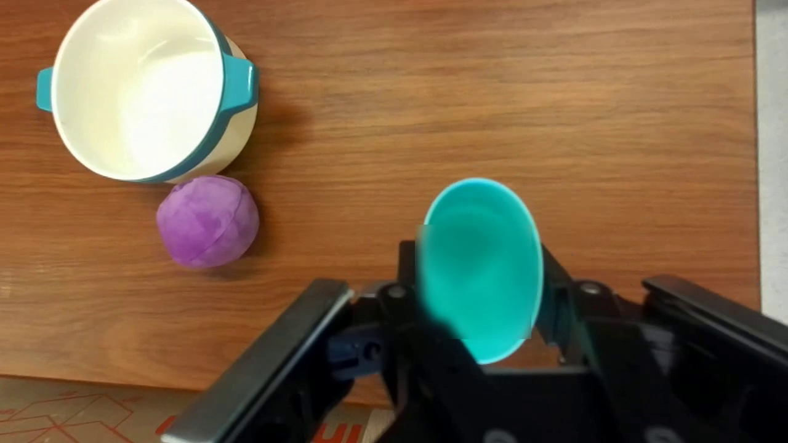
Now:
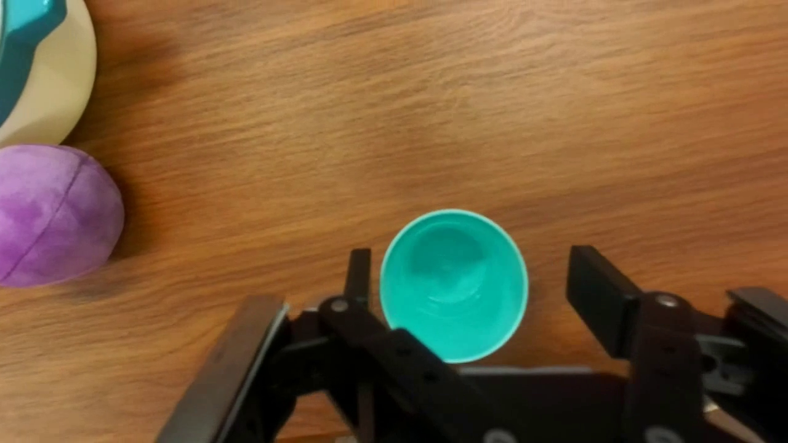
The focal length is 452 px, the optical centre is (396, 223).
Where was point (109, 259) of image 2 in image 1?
[241, 256]
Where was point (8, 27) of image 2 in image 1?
[222, 107]
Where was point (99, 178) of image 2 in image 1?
[250, 203]
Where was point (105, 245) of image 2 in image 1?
[244, 248]
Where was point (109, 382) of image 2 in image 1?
[225, 338]
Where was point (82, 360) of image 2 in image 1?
[209, 320]
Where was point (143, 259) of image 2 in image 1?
[262, 259]
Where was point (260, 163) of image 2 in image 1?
[354, 208]
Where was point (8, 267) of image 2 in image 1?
[193, 256]
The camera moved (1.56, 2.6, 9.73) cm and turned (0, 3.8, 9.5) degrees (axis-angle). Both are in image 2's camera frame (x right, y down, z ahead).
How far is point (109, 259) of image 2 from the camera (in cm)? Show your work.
Match in image 1: (241, 256)
Lens distortion: small
Without the rotation = (241, 256) rotated by (0, -3.8, -9.5) degrees = (215, 285)
Parallax in x = 215 - 109 = 106 px
Pixels from centre = 215 - 396 = -181 px
Depth = (focal length · move right - pixels from centre · move ahead) / parallax = (452 · 1.56 - (-181) · 9.73) / 106 = (705.12 - (-1761.13)) / 106 = 2466.25 / 106 = 23.3 cm
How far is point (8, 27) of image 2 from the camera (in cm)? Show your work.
Match in image 1: (222, 107)
Lens distortion: small
Without the rotation = (222, 107) rotated by (0, -3.8, -9.5) degrees = (169, 137)
Parallax in x = 169 - 8 = 161 px
Pixels from centre = 169 - 396 = -227 px
Depth = (focal length · move right - pixels from centre · move ahead) / parallax = (452 · 1.56 - (-227) · 9.73) / 161 = (705.12 - (-2208.71)) / 161 = 2913.83 / 161 = 18.1 cm
